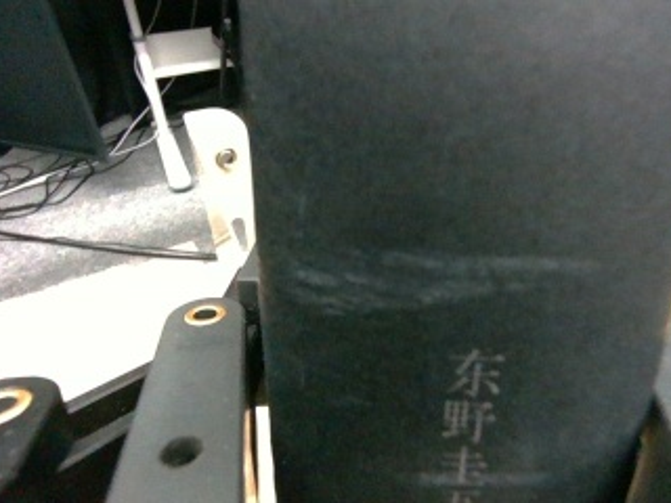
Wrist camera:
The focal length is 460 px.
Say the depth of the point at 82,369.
11.6 inches
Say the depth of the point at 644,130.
1.8 inches
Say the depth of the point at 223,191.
7.7 inches
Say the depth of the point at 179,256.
51.9 inches
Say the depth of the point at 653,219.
1.9 inches
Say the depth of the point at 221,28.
58.6 inches
